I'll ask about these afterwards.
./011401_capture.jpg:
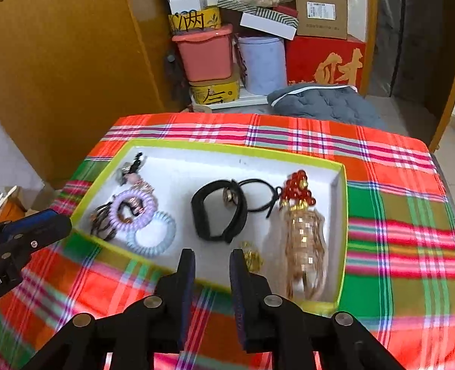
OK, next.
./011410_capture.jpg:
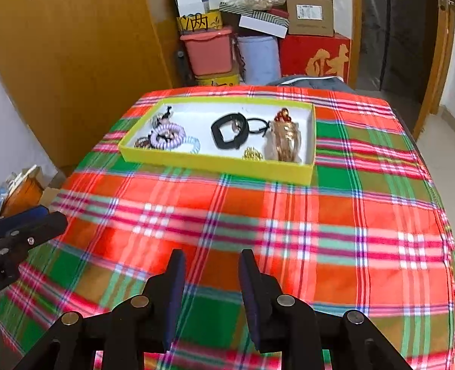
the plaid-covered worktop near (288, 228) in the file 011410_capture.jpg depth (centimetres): 23.7
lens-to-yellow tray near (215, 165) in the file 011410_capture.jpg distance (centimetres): 29.5
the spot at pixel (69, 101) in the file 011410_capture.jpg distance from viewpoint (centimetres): 78.5
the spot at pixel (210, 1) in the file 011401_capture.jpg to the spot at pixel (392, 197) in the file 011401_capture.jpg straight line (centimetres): 103.1
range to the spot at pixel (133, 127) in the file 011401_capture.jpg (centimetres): 38.8
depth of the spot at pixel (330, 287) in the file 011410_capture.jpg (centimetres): 18.8
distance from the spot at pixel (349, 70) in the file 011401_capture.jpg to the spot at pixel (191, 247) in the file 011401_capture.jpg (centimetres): 111.2
